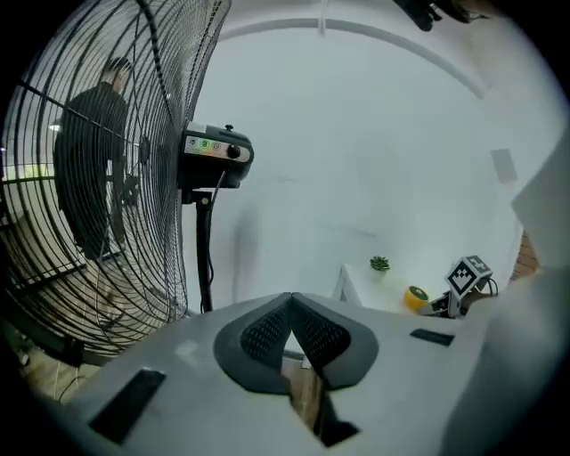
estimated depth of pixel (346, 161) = 45.2cm.
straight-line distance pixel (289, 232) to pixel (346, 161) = 35.2cm.
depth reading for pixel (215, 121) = 49.7cm.
